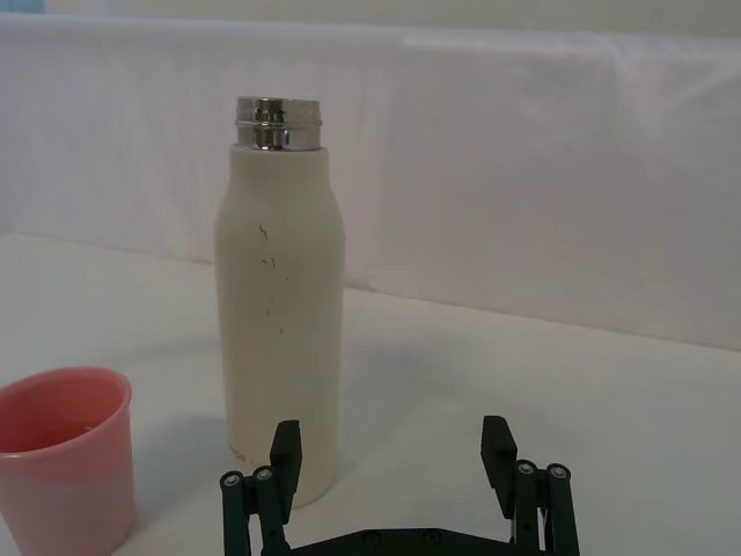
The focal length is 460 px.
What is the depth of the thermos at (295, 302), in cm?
23.4
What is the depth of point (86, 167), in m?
0.612
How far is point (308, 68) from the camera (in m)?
0.489
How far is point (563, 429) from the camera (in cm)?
35.0
